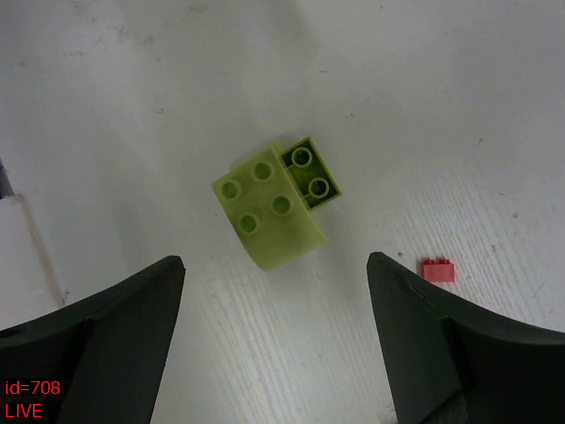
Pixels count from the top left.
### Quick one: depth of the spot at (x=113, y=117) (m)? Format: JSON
{"estimate_m": 0.231}

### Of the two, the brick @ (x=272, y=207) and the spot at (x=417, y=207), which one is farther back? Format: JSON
{"estimate": "spot at (x=417, y=207)"}

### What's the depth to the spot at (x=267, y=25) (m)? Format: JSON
{"estimate_m": 0.212}

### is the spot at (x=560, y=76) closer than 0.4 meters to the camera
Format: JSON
{"estimate": true}

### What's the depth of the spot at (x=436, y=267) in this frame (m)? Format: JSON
{"estimate_m": 0.194}

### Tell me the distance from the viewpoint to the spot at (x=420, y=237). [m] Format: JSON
{"estimate_m": 0.200}

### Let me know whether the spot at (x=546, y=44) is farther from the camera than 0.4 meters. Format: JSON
{"estimate": false}

